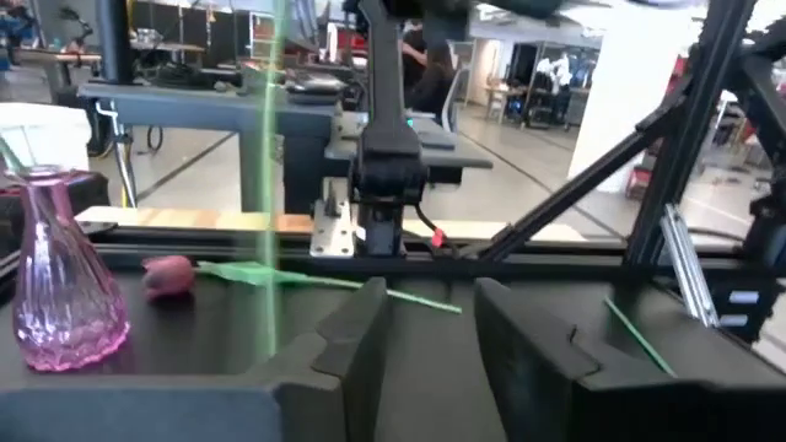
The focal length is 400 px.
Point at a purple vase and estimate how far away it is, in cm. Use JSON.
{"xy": [62, 308], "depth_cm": 27.8}
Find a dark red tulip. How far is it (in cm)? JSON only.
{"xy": [166, 276], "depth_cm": 37.3}
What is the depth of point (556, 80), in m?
4.845
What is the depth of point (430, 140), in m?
0.909
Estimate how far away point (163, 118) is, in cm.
71.8
